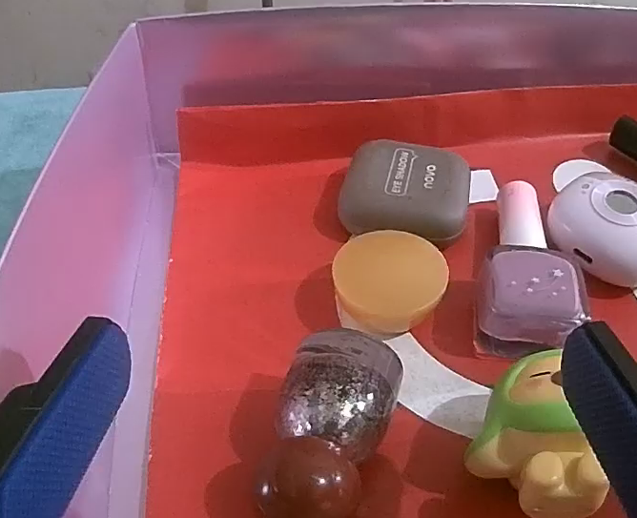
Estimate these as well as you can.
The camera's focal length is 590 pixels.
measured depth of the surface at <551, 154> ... 255mm
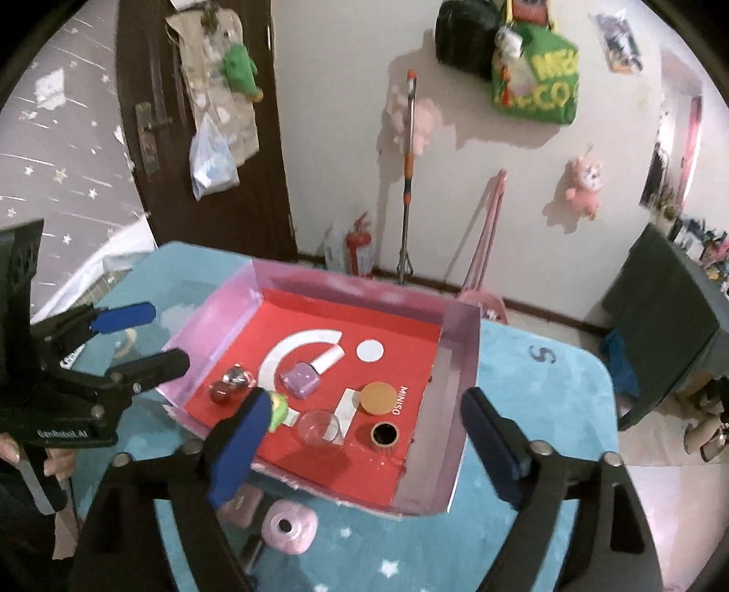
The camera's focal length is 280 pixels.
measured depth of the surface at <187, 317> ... 385mm
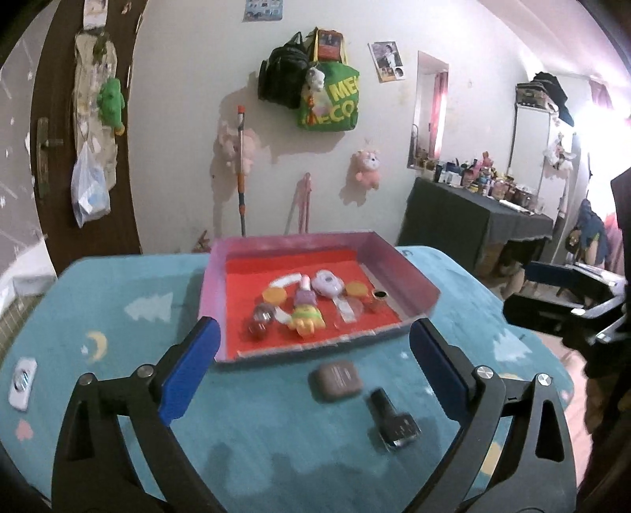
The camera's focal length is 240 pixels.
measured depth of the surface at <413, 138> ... 1405mm
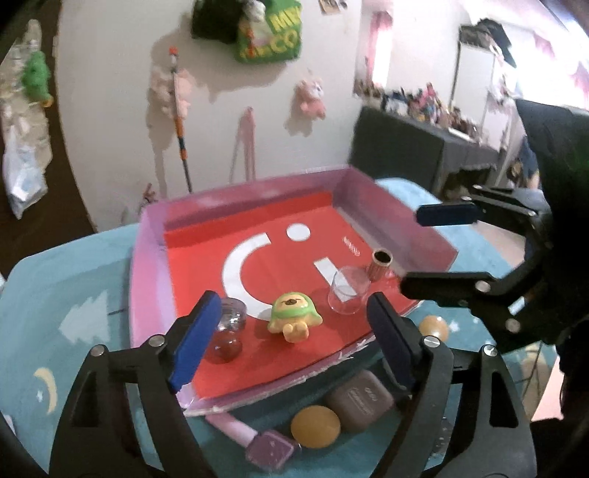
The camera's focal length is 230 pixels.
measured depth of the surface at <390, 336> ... 83mm
